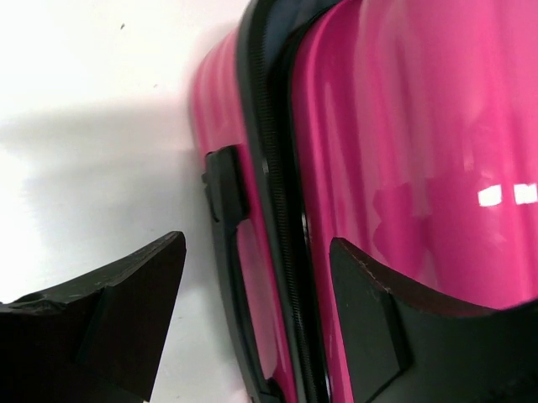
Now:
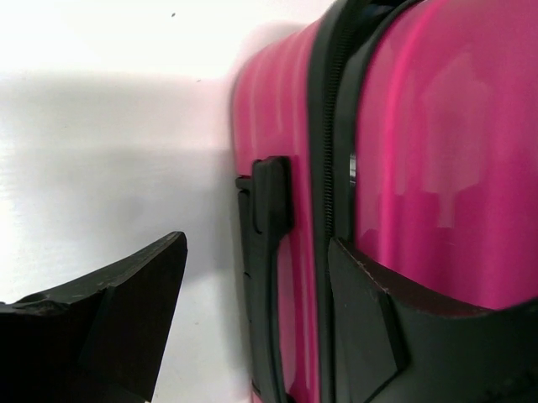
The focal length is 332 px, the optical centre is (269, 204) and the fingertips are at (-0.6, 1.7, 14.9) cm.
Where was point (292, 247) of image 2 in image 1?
[247, 232]
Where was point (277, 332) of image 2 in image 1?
[248, 316]
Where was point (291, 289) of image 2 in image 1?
[255, 274]
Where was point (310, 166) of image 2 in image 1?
[251, 154]
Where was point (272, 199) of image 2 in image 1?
[223, 188]
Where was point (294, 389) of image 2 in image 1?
[276, 374]
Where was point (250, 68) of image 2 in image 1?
[200, 69]
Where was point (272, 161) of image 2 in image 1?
[220, 152]
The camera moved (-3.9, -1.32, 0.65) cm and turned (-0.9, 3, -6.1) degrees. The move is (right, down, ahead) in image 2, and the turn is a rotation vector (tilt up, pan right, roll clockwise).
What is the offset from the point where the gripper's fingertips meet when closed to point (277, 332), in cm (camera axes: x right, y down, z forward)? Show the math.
Match in image 1: (248, 316)
Lens distortion: small
Corrected for the turn = (248, 316) rotated by (0.9, -3, 6.1) degrees = (219, 307)
Parallax in x = 219 - 277 = -58 px
Pixels from centre = 219 - 269 = -50 px
Depth = (focal length * move right - pixels from centre * move ahead) / parallax = (332 * (-3.9) - (-50) * 0.65) / (-58) = (-1294.8 - (-32.5)) / (-58) = -1262.3 / (-58) = 21.8 cm
Right of the camera = (x - centre x) * depth / focal length = (277 - 269) * 21.8 / 332 = 0.5 cm
Down from the camera = (y - centre y) * depth / focal length = (332 - 204) * 21.8 / 332 = 8.4 cm
Offset = (right, down, depth) - fingertips = (0.5, 8.4, 21.8) - (-0.6, 1.7, 14.9) = (1.1, 6.7, 6.9) cm
Between the fingers? no
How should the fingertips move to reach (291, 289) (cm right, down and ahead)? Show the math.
Match in image 1: (255, 274)
Lens distortion: small
Corrected for the turn = (255, 274) rotated by (0.9, -3, 6.1) degrees = (231, 266)
Parallax in x = 231 - 291 = -60 px
Pixels from centre = 231 - 269 = -38 px
Depth = (focal length * move right - pixels from centre * move ahead) / parallax = (332 * (-3.9) - (-38) * 0.65) / (-60) = (-1294.8 - (-24.7)) / (-60) = -1270.1 / (-60) = 21.2 cm
Right of the camera = (x - centre x) * depth / focal length = (291 - 269) * 21.2 / 332 = 1.4 cm
Down from the camera = (y - centre y) * depth / focal length = (289 - 204) * 21.2 / 332 = 5.4 cm
Offset = (right, down, depth) - fingertips = (1.4, 5.4, 21.2) - (-0.6, 1.7, 14.9) = (2.0, 3.7, 6.3) cm
Between the fingers? no
